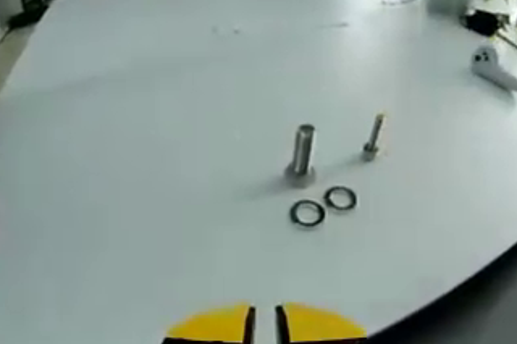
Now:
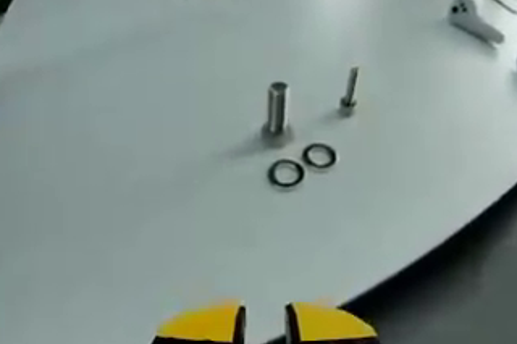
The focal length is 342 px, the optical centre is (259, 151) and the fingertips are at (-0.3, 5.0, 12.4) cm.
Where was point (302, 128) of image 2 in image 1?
[326, 170]
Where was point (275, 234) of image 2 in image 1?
[293, 271]
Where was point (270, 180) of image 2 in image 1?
[291, 218]
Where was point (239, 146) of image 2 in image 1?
[262, 183]
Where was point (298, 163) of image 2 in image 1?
[320, 204]
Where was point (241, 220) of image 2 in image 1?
[260, 255]
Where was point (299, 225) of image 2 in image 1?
[318, 263]
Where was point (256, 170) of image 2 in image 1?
[277, 208]
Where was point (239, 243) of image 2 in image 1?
[257, 276]
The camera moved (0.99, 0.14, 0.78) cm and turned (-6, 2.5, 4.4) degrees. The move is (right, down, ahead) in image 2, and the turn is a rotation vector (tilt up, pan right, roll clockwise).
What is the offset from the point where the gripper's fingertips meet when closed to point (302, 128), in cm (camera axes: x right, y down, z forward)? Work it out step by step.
In image 1: (326, 170)
Lens distortion: small
Corrected for the turn = (326, 170) rotated by (6, -2.5, -4.4) degrees = (311, 130)
Shift in x = 311 - 302 = 9 px, too small to triangulate
Depth by eye: about 37.4 cm
Right of the camera = (x - centre x) * depth / focal length = (302 - 259) * 37.4 / 342 = 4.7 cm
Down from the camera = (y - centre y) * depth / focal length = (128 - 151) * 37.4 / 342 = -2.5 cm
Offset = (right, down, depth) - fingertips = (4.7, -2.5, 37.4) - (-0.3, 5.0, 12.4) = (5.0, -7.5, 25.0) cm
Between the fingers? no
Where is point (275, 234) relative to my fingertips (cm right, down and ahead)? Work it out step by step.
In image 1: (293, 271)
Lens distortion: too large to triangulate
Depth by eye: about 28.8 cm
Right of the camera: about 1.4 cm
Down from the camera: about 7.2 cm
Offset = (right, down, depth) - fingertips = (1.4, 7.2, 28.8) - (-0.3, 5.0, 12.4) = (1.7, 2.2, 16.4) cm
Between the fingers? no
